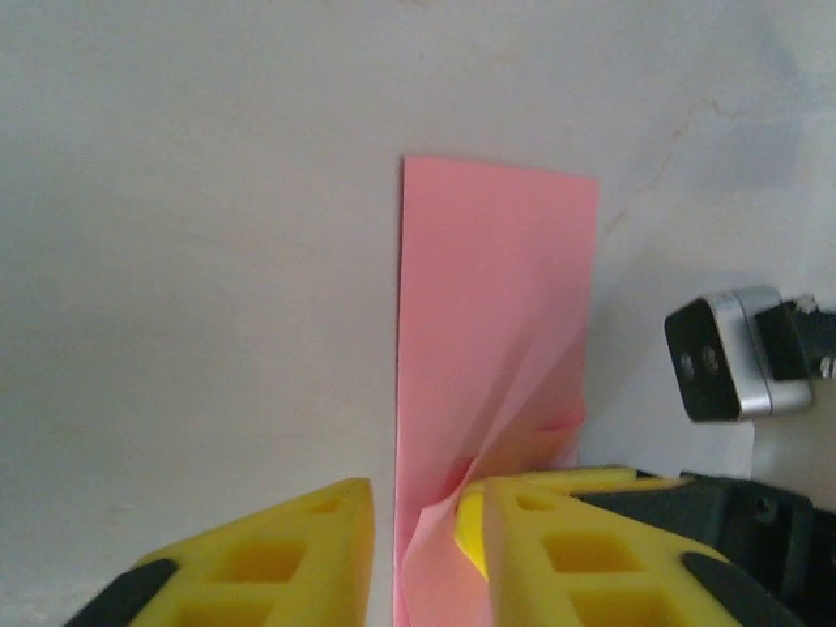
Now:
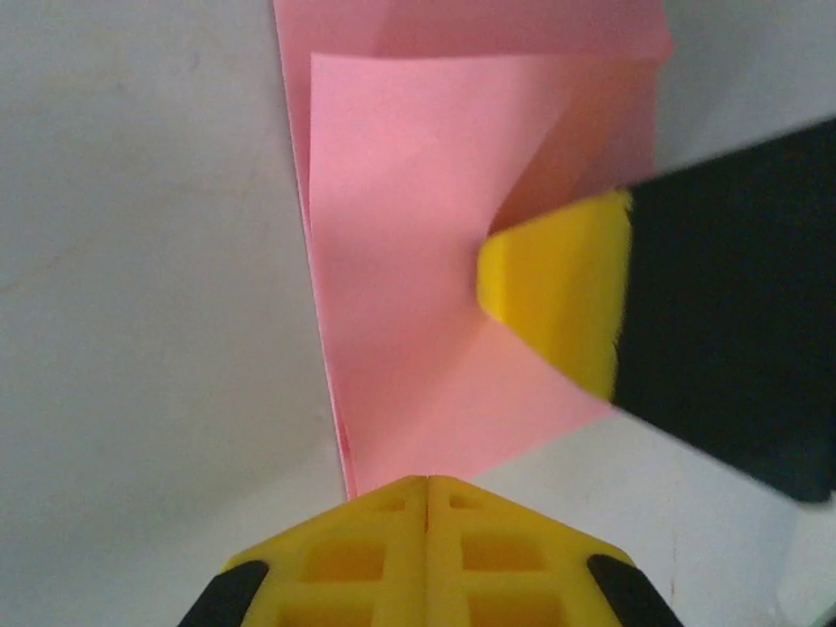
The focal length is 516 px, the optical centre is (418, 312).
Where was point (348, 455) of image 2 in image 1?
out of view
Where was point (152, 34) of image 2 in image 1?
[400, 451]
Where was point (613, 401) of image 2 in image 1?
moved
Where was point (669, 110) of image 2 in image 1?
[606, 447]
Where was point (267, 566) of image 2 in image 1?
on the gripper
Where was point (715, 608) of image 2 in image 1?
out of view
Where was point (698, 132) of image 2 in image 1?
[620, 456]
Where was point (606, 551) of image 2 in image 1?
on the gripper
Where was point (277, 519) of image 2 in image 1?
out of view
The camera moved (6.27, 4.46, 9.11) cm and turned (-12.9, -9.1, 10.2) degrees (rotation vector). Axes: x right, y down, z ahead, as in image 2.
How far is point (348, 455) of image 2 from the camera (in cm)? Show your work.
Same point in image 1: out of view, so can't triangulate
Depth by eye ≈ 10.6 cm
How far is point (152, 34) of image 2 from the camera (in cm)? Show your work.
Same point in image 1: (400, 451)
Lens distortion: small
Without the rotation = (400, 451) rotated by (12.9, 9.1, -10.2) degrees = (496, 326)
Parallax in x = 496 - 152 = 344 px
Pixels from centre = 496 - 418 = 78 px
Depth = (focal length × move right - pixels from centre × move ahead) / parallax = (516 × 6.27 - 78 × 9.11) / 344 = (3235.32 - 710.58) / 344 = 2524.74 / 344 = 7.3 cm
